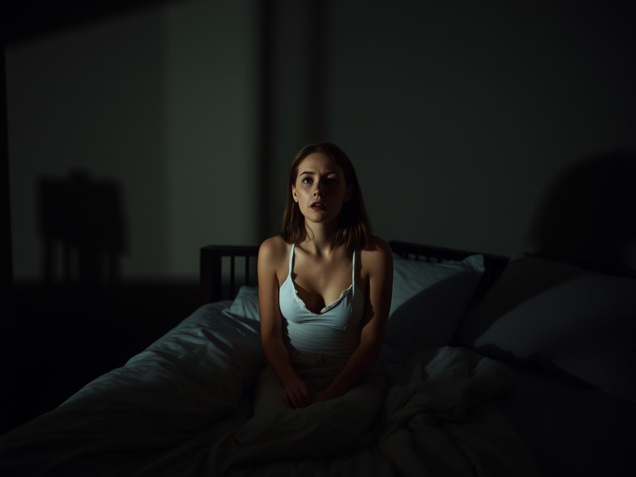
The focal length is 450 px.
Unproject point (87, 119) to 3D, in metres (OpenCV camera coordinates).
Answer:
(-1.09, -0.56, 2.12)

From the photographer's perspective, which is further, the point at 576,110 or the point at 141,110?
the point at 141,110

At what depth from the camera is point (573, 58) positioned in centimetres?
157

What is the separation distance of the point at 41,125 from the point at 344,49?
146 cm

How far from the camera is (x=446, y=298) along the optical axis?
4.77 ft

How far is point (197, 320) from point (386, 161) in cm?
103

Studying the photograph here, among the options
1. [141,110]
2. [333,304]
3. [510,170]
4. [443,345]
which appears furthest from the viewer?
[141,110]

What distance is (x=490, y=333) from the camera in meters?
1.36

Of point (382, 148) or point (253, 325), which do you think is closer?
point (253, 325)

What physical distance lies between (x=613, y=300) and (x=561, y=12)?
104 centimetres

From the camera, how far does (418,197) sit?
1.89m

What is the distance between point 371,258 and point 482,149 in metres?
0.92

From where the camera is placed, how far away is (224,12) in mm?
2051

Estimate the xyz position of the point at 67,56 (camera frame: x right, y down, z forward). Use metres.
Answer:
(-1.17, -0.85, 2.10)

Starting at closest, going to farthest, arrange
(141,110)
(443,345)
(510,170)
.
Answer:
(443,345), (510,170), (141,110)

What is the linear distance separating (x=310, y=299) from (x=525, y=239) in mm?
1007

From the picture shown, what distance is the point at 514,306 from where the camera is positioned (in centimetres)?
137

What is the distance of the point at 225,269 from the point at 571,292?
1.49m

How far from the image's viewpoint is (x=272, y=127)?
208 centimetres

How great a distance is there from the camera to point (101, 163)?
2.14 metres

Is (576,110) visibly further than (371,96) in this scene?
No

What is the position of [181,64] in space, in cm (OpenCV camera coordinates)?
(-63, -81, 209)

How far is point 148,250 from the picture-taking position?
2.20 metres
